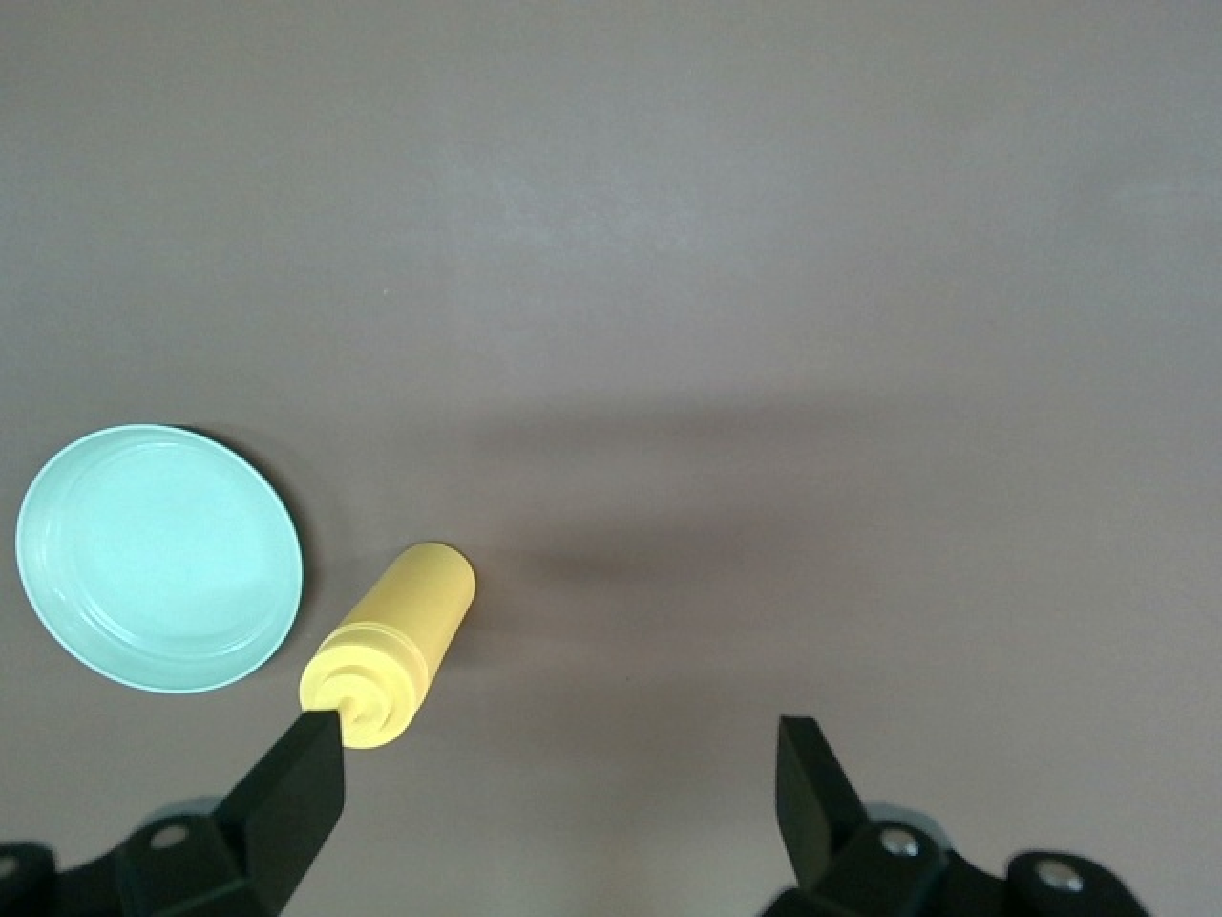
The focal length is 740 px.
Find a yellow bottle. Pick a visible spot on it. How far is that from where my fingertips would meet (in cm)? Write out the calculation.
Where the fingertips would meet: at (567, 730), depth ~ 16.4 cm
Yellow bottle: at (371, 673), depth ~ 37.7 cm
Forward = object depth - fingertip depth = 37.7 - 16.4 = 21.3 cm
Right of the fingertips ~ -11.4 cm
Down from the fingertips ~ 4.9 cm
Total distance = sqrt(forward**2 + right**2 + down**2) = sqrt(21.3**2 + (-11.4)**2 + 4.9**2) = 24.7 cm
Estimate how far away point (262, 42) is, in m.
0.47
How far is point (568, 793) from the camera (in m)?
0.58
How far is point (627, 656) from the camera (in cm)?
55.7
